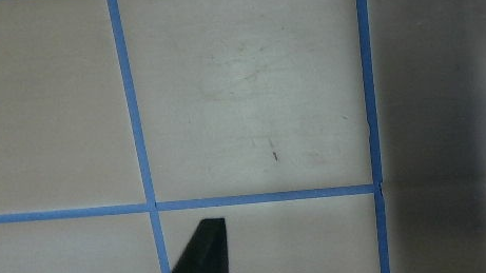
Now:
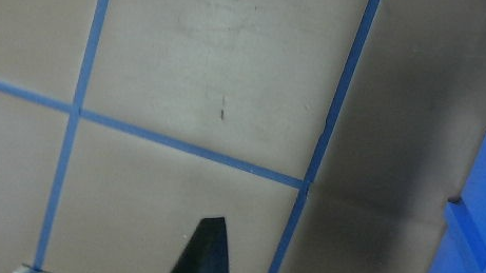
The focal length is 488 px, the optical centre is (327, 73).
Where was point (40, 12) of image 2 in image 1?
[85, 135]
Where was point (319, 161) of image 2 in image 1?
[379, 160]
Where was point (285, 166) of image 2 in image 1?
[351, 177]
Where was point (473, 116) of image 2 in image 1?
out of view
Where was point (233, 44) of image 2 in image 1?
[257, 90]
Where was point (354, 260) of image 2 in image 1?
[452, 235]
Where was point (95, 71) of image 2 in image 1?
[152, 165]
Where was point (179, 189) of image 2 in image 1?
[268, 236]
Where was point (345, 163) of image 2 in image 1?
[403, 152]
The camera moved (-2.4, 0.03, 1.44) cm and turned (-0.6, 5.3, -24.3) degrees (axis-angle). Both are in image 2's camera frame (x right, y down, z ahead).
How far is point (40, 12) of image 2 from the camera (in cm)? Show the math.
In image 1: (85, 135)
Lens distortion: small
Without the rotation = (85, 135) rotated by (0.6, -5.3, 24.3) degrees = (24, 13)
Shift in x = 24 - 40 = -16 px
Pixels from centre = 24 - 327 = -303 px
Depth = (focal length * move right - pixels from centre * move ahead) / shift = (488 * (-2.4) - (-303) * 1.44) / (-16) = (-1171.2 - (-436.32)) / (-16) = -734.88 / (-16) = 45.9 cm
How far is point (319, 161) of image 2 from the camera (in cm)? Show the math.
In image 1: (379, 160)
Lens distortion: small
Without the rotation = (379, 160) rotated by (0.6, -5.3, 24.3) degrees = (296, 159)
Shift in x = 296 - 319 = -23 px
Pixels from centre = 296 - 327 = -31 px
Depth = (focal length * move right - pixels from centre * move ahead) / shift = (488 * (-2.4) - (-31) * 1.44) / (-23) = (-1171.2 - (-44.64)) / (-23) = -1126.56 / (-23) = 49.0 cm
